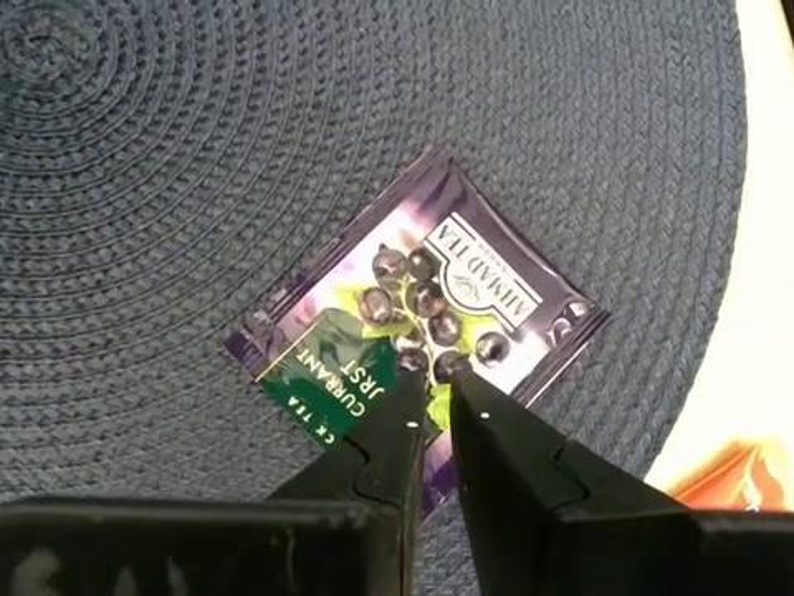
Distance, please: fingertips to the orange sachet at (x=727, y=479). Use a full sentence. The Euclidean distance from the gripper fingertips to the orange sachet at (x=727, y=479) is 10.1 cm.
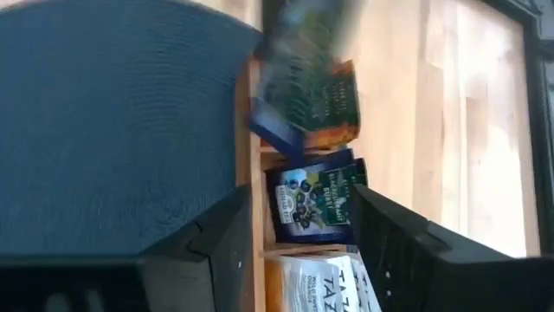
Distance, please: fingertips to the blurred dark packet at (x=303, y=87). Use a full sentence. The Euclidean distance from the gripper fingertips to the blurred dark packet at (x=303, y=87) is 14.4 cm.
